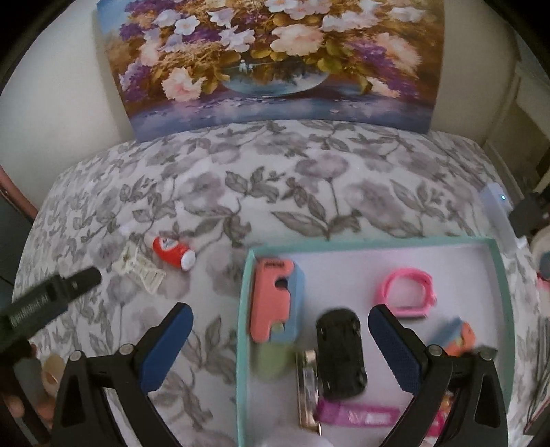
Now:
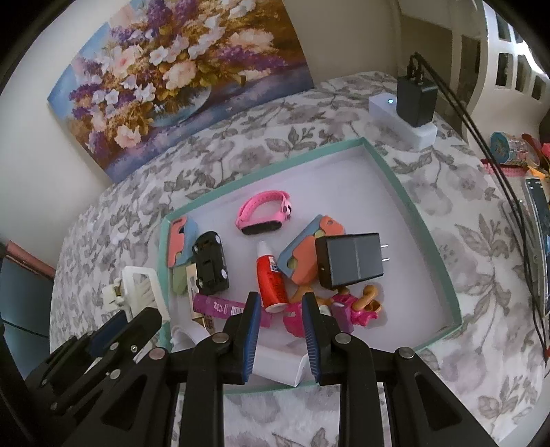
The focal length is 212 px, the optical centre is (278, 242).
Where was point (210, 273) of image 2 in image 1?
[349, 378]
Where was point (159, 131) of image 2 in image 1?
[230, 96]
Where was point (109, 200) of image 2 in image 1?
[123, 160]
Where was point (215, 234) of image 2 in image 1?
[353, 316]
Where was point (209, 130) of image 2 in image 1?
[302, 126]
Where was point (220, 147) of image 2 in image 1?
[326, 159]
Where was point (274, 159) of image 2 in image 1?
[407, 216]
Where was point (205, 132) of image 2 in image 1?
[294, 125]
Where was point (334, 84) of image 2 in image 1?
[443, 140]
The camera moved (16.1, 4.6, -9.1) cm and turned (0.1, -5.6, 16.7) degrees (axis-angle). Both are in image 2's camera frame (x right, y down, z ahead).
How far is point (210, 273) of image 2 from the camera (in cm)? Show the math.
In image 1: (349, 378)
Lens distortion: too large to triangulate
Estimated depth: about 21.0 cm
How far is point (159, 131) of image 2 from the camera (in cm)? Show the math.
In image 1: (230, 96)
Lens distortion: too large to triangulate
Estimated depth: about 39.1 cm
